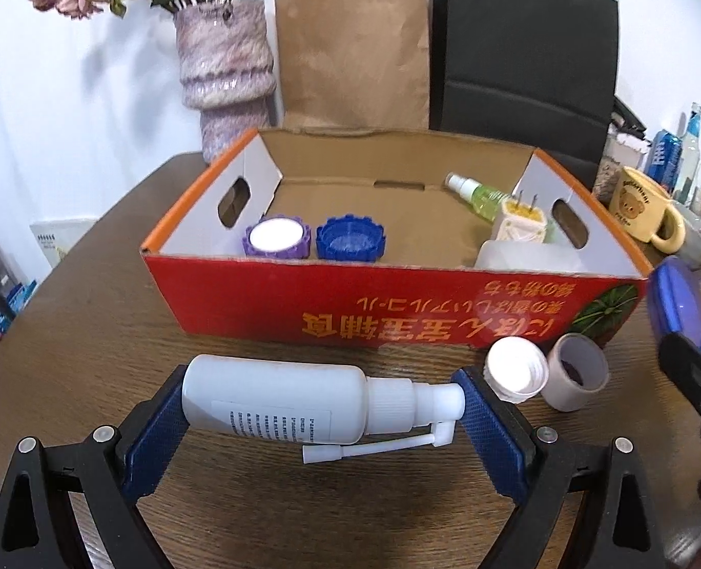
the spot at pixel (x=444, y=75) depth from viewpoint: 29.5 centimeters
the green spray bottle at (x=478, y=192) or the white spray bottle at (x=275, y=401) farther away: The green spray bottle
camera range to the cream plug adapter at (x=521, y=222): 21.4 centimeters
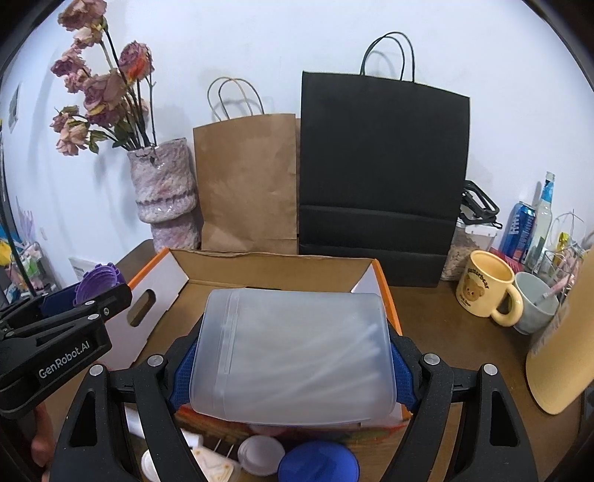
the translucent plastic container at (x=293, y=356) depth from viewpoint: 8.4 centimeters
the yellow bear mug at (x=486, y=286) or the spot at pixel (x=317, y=55) farther away: The spot at pixel (x=317, y=55)
camera range to the brown paper bag at (x=249, y=185): 37.0 centimeters
